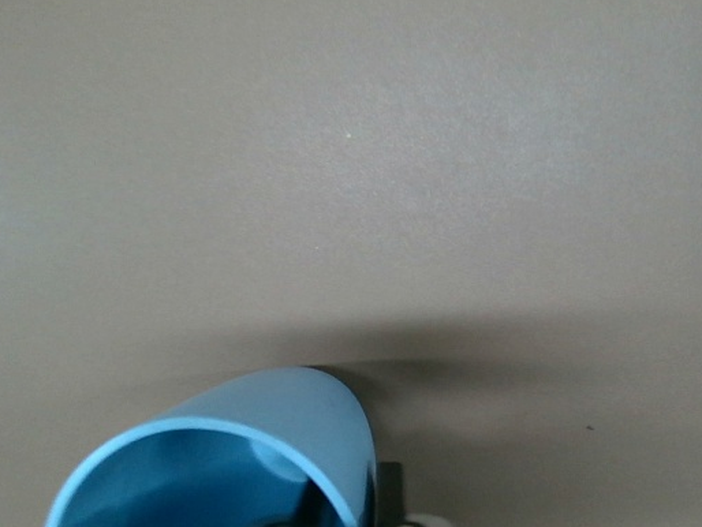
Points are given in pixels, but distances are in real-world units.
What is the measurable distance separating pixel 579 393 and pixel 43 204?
229mm

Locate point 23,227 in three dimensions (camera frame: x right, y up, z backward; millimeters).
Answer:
(-133, 14, -226)

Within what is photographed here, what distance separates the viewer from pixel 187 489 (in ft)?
0.60

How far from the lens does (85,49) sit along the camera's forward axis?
0.710 ft

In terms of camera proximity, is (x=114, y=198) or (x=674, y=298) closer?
(x=674, y=298)

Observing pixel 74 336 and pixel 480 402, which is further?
pixel 74 336

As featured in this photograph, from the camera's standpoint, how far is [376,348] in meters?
0.21

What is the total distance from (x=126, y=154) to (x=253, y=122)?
5.3 cm

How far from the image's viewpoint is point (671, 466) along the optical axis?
0.20 meters

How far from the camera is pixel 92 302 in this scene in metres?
0.23

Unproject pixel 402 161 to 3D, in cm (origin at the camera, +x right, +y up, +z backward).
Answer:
(2.0, 3.9, -20.3)

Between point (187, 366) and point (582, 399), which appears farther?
point (187, 366)

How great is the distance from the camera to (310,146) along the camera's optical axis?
0.681 ft

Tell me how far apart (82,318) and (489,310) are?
0.547 ft

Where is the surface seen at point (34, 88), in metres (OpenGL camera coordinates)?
(-0.124, 0.069, -0.220)

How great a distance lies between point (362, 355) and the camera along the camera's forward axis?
211 mm

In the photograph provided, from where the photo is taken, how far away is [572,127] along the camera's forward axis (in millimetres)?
194

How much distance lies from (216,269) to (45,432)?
106mm

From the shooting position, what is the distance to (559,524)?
0.675 ft

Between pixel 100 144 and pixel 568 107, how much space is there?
182 millimetres
